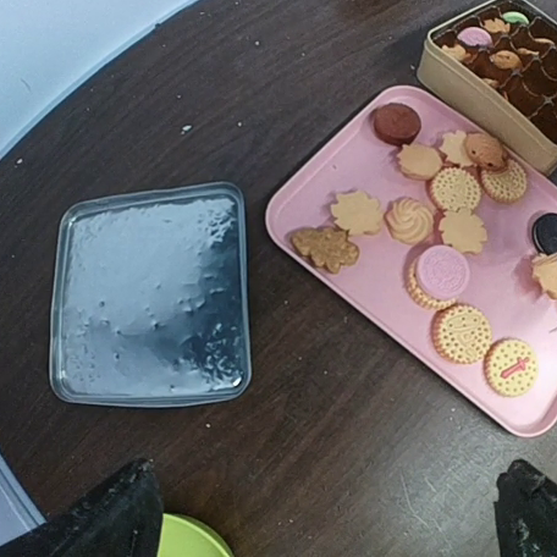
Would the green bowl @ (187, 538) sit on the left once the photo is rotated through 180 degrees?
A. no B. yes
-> A
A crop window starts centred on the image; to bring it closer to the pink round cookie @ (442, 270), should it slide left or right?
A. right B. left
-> A
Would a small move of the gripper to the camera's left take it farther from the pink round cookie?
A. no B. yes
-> B
